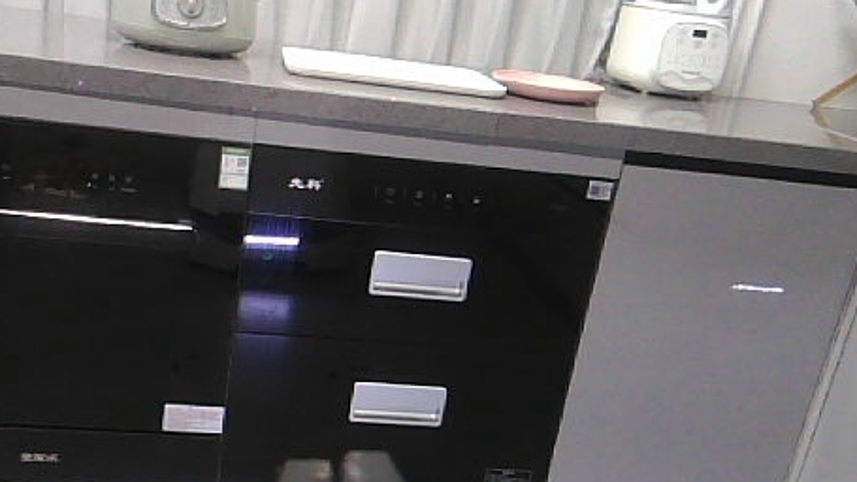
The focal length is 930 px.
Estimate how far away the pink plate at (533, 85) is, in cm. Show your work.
Actual span ≈ 17.8 cm
Endpoints: (495, 80), (599, 95)
Span in the image = √((599 − 495)² + (95 − 80)²) = 105 px
Distance = focal length × actual span ÷ span in the image = 930 × 17.8 ÷ 105 = 157.7 cm
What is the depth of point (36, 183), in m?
1.378
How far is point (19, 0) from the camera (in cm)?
187.9
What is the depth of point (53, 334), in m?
1.462
